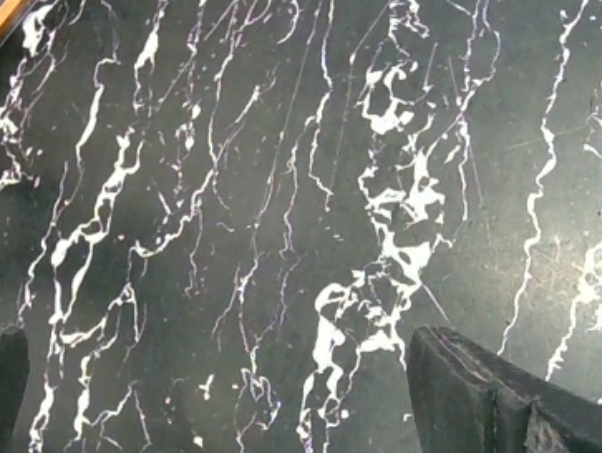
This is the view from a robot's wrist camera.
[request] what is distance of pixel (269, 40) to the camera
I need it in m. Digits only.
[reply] 0.433
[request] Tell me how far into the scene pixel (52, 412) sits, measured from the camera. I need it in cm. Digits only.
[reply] 44.8
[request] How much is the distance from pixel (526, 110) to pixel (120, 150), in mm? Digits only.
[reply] 272
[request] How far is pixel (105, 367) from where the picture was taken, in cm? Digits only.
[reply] 43.7
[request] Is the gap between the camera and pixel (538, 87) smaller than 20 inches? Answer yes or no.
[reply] yes
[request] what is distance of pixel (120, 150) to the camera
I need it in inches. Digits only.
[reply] 18.4
